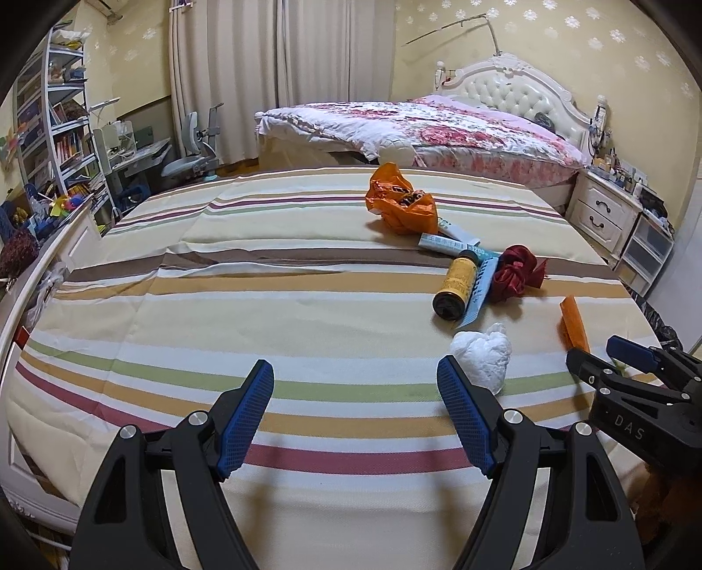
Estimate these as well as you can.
(1) dist pixel 472,115 to pixel 141,277? Use m.
Solution: 2.233 m
(2) dist pixel 191,179 to pixel 416,385? Use m.
Solution: 2.482 m
(3) dist pixel 170,386 to pixel 524,328? Use m.
Solution: 0.253 m
